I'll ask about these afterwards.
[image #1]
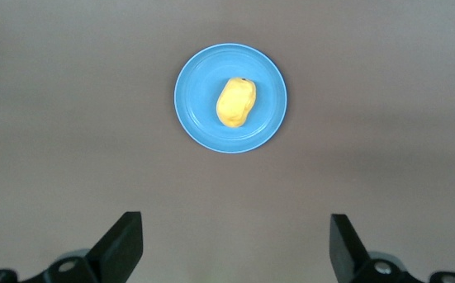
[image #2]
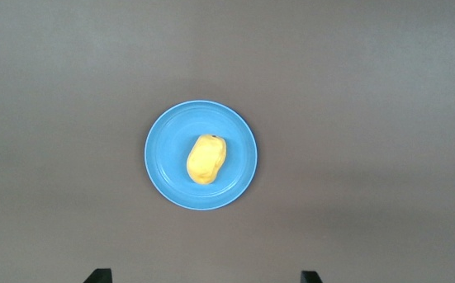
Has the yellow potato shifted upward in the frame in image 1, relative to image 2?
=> yes
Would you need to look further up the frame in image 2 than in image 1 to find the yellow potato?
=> no
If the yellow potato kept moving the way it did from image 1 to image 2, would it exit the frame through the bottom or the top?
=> the bottom
